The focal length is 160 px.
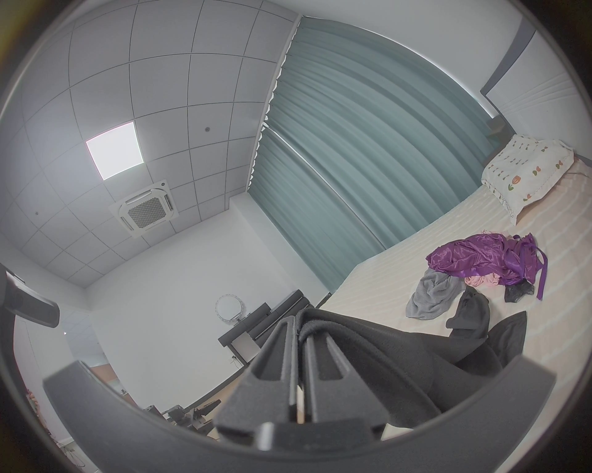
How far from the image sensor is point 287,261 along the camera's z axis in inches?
120.95

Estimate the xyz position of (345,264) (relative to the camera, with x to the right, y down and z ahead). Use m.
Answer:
(0.775, 0.423, 2.389)

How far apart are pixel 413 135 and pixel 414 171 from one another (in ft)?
1.091

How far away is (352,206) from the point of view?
1.869 m

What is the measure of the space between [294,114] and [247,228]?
2.324m

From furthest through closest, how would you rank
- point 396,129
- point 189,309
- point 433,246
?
point 189,309 → point 396,129 → point 433,246

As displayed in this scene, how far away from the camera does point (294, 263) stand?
3092mm

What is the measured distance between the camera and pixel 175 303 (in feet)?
7.599

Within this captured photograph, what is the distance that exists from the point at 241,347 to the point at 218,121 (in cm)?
351.6

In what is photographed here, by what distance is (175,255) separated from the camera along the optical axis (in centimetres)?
267.6

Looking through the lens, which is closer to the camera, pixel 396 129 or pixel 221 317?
pixel 396 129

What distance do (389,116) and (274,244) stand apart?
271.1 centimetres

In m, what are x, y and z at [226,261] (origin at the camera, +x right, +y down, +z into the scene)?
(-1.370, 0.490, 2.977)

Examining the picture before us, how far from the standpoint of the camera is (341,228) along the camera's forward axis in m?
2.151

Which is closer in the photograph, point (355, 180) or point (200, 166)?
point (355, 180)

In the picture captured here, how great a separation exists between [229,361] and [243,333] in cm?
56.5

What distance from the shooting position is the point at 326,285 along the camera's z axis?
3051mm

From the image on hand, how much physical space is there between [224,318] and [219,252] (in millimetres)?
1257

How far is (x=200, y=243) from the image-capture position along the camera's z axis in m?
2.950

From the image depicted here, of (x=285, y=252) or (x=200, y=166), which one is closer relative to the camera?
(x=200, y=166)

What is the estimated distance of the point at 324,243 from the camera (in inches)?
99.18

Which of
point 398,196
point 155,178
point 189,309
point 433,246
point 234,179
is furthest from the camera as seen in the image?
point 234,179

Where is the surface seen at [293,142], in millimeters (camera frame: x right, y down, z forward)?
(-36, -1304, 2021)
